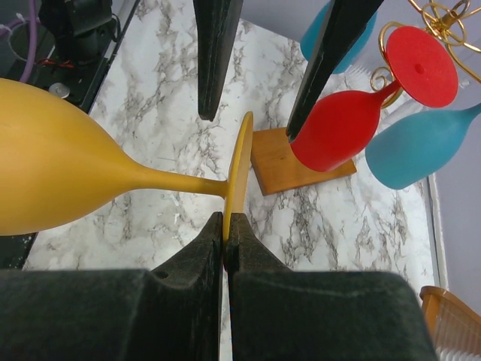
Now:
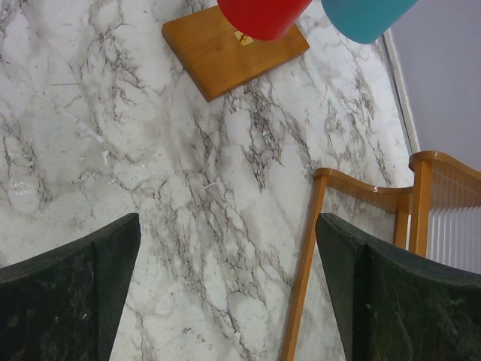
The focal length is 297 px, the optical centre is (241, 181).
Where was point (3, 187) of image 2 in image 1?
[103, 220]
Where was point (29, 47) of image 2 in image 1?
[153, 130]
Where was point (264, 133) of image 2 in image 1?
[302, 232]
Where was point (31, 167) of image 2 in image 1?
[125, 211]
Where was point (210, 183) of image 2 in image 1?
hidden
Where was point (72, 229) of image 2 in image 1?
[136, 265]
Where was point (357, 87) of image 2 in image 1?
[393, 213]
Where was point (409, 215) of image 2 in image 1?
hidden
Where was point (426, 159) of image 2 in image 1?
[435, 294]
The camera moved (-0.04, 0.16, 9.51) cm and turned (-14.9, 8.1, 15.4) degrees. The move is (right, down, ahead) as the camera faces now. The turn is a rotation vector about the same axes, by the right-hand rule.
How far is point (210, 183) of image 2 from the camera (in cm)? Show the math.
Match in image 1: hidden, so can't triangulate
Depth ≈ 39.9 cm
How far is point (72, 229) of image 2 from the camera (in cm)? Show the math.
Match in image 1: (136, 265)
Lens distortion: small
Without the rotation = (136, 265) rotated by (14.9, -8.1, -15.4) degrees = (110, 219)
Parallax in x = 110 - 72 = 38 px
Pixels from centre = 110 - 241 = -131 px
Depth = (focal length × move right - pixels from centre × move ahead) / parallax = (297 × (-0.04) - (-131) × 9.51) / 38 = (-11.88 - (-1245.81)) / 38 = 1233.93 / 38 = 32.5 cm
